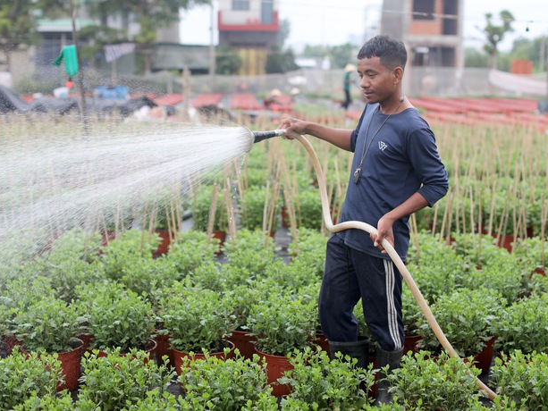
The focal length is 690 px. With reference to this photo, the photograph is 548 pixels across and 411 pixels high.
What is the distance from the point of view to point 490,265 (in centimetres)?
523

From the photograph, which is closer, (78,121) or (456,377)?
(456,377)

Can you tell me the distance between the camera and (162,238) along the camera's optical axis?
21.3 feet

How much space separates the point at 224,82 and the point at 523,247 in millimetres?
30928

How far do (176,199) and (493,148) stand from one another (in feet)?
18.0

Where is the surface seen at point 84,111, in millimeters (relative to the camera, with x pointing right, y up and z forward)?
(-2406, 1198, 8744)

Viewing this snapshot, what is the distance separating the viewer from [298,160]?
32.8ft

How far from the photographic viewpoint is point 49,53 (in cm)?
2427

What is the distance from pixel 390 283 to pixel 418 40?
39167 millimetres

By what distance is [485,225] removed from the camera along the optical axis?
7337mm

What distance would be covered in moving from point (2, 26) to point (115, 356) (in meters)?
27.7

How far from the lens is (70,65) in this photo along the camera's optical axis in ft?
32.2

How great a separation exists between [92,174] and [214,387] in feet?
8.65

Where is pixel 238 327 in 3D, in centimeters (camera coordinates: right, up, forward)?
(-22, -76, 429)

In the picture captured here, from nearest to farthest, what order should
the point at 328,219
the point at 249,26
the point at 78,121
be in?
the point at 328,219 → the point at 78,121 → the point at 249,26

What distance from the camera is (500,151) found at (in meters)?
10.5

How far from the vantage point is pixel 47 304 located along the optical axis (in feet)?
13.0

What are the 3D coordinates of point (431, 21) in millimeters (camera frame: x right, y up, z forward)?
(9316, 10878, 40899)

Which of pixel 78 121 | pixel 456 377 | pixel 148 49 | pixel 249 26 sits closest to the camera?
pixel 456 377

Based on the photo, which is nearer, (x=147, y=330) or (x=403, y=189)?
(x=403, y=189)

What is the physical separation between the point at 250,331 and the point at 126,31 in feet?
103

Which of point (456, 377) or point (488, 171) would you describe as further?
point (488, 171)

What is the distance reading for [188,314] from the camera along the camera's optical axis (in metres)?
3.86
